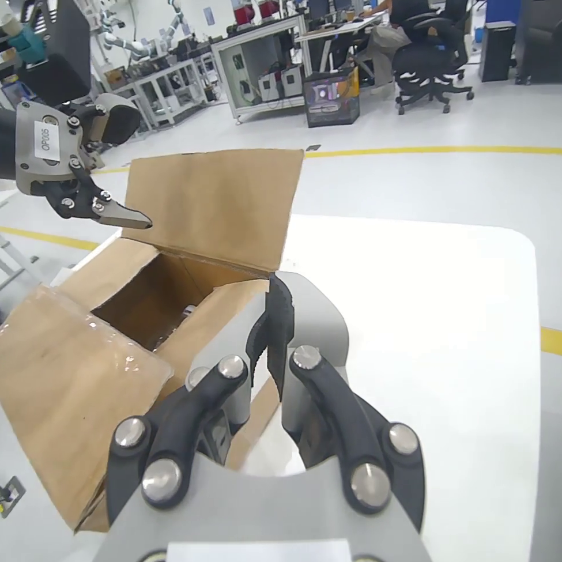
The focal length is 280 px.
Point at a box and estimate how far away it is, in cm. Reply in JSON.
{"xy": [71, 364], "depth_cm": 25.1}
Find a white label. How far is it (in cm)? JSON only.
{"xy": [45, 134], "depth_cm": 22.8}
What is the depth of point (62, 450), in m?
0.199
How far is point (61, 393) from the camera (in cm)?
23.3
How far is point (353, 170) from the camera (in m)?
1.941
